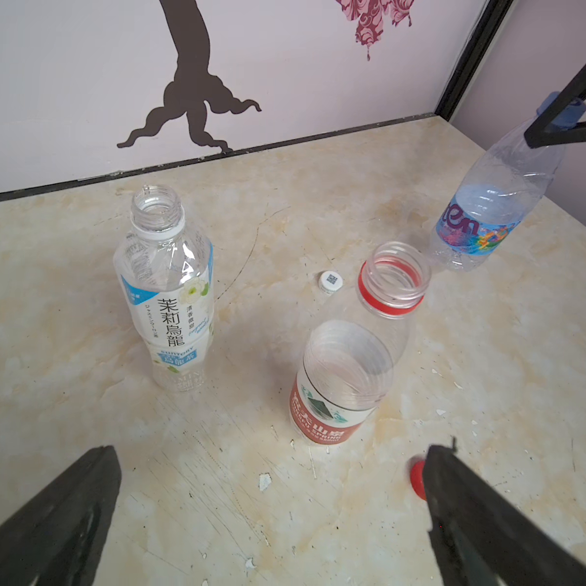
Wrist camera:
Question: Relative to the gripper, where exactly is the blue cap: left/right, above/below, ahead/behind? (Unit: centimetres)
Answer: right: 26.1 / up: 7.7 / forward: 24.7

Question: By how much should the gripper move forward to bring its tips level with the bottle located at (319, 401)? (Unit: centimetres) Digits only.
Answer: 10.2

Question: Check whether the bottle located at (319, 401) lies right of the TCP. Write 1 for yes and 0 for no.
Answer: 1

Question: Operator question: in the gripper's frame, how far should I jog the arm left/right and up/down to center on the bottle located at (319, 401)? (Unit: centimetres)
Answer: right: 3.8 / down: 8.1

